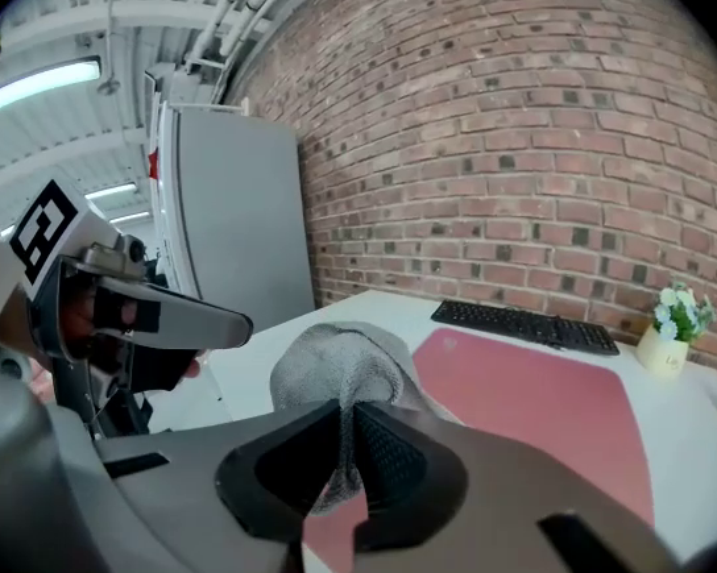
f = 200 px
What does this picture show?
A gripper holds a bunched grey cloth over a white table with a pink mat, in front of a brick wall, while another hand-held gripper is visible on the left.
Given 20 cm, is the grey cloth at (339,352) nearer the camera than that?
Yes
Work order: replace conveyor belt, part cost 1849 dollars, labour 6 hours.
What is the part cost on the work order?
1849 dollars
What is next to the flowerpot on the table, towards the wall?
A black keyboard is next to the flowerpot.
